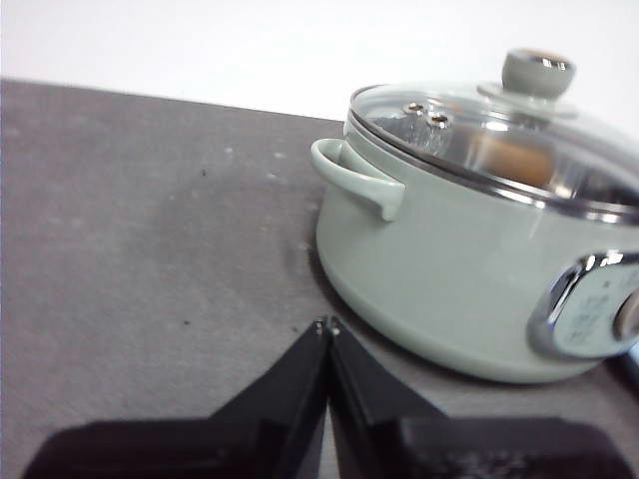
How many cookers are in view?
Just one.
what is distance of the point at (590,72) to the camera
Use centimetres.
I'd estimate 84.2 cm.
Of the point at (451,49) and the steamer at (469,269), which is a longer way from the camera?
I think the point at (451,49).
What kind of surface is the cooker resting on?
It is resting on a flat, dark grey surface with some small marks on it.
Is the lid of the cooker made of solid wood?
No, it's see-through with a metal rim.
